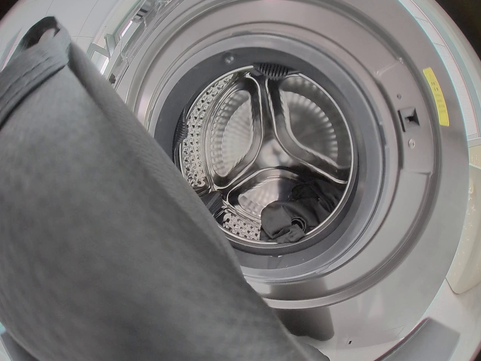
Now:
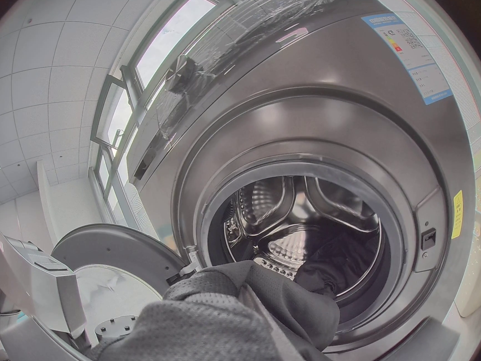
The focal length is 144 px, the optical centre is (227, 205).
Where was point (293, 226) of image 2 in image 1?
[262, 172]
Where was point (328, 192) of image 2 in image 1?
[297, 131]
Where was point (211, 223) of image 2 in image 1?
[156, 132]
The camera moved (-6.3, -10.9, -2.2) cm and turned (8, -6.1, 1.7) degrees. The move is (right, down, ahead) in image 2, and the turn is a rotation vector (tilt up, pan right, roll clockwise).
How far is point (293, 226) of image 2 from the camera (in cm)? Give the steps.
Same point in image 1: (262, 172)
Lens distortion: small
Without the rotation = (262, 172) rotated by (-8, 6.1, -1.7) degrees = (277, 191)
Disparity in y = 191 - 226 = -35 px
Pixels from centre = 191 - 205 = -14 px
Depth = (focal length * move down - pixels from centre * move ahead) / disparity = (144 * (-10.9) - (-14) * (-2.2)) / (-35) = (-1569.6 - 30.8) / (-35) = -1600.4 / (-35) = 45.7 cm
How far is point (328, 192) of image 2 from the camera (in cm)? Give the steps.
Same point in image 1: (297, 131)
Lens distortion: too large to triangulate
Estimated depth: about 36.0 cm
